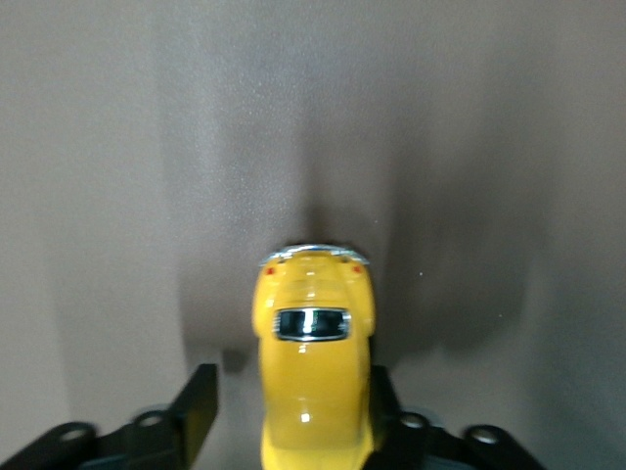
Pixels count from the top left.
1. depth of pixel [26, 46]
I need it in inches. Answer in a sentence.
Seen from the camera, pixel [26, 46] lies at a depth of 5.5 in.
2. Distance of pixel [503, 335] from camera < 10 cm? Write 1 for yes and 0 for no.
0
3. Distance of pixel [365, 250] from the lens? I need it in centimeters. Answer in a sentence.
From the viewpoint of this photo, pixel [365, 250] is 15.5 cm away.
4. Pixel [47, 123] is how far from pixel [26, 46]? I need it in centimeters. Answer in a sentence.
In the real scene, pixel [26, 46] and pixel [47, 123] are separated by 2.7 cm, point to point.
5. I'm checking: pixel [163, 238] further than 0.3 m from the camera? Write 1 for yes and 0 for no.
0
